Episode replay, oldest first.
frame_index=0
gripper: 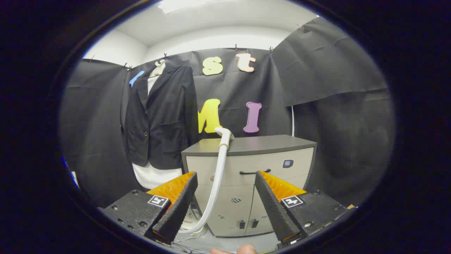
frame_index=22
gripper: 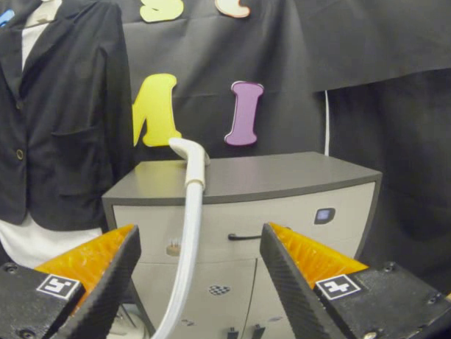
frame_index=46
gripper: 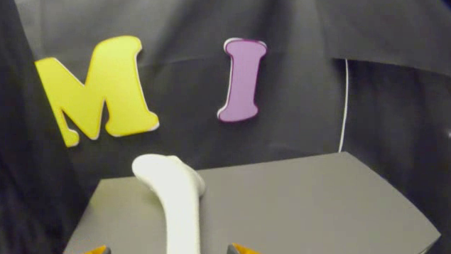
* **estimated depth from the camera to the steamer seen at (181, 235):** 18.7 cm
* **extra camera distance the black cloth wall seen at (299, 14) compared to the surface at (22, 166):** 46.6 cm
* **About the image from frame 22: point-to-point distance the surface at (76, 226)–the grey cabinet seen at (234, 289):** 36.1 cm
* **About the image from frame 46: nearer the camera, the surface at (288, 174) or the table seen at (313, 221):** The table seen at (313, 221)
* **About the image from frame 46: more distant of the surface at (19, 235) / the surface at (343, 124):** The surface at (343, 124)
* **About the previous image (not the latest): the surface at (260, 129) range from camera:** 99.6 cm
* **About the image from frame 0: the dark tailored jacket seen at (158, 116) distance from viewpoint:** 45.3 cm
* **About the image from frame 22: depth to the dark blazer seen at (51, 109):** 37.1 cm
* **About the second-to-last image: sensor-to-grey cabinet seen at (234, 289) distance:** 44.6 cm
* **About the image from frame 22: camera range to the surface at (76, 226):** 41.2 cm
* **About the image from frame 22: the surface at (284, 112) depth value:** 95.7 cm
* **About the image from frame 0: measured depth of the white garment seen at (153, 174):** 42.2 cm
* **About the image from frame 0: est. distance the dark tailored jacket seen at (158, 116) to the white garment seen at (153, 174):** 33.3 cm
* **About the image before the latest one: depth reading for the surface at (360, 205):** 43.7 cm
